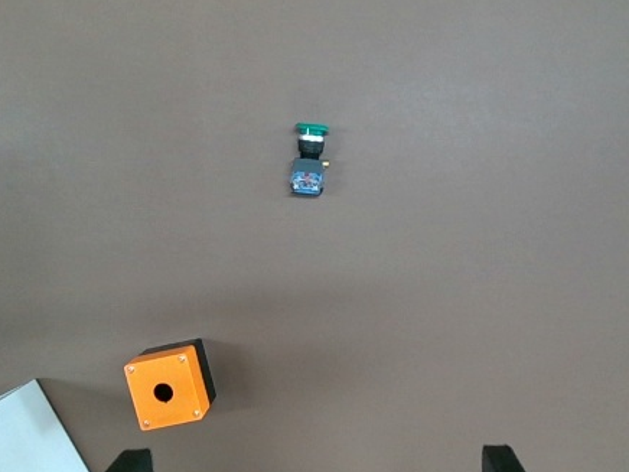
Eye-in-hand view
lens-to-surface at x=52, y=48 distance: 660 millimetres
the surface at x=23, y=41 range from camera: 662 millimetres
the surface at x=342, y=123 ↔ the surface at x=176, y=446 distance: 442 millimetres
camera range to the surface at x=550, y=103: 618 millimetres
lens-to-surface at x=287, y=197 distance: 654 millimetres
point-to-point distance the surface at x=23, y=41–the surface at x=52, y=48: 34 millimetres
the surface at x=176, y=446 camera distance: 696 millimetres
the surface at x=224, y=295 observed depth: 672 millimetres
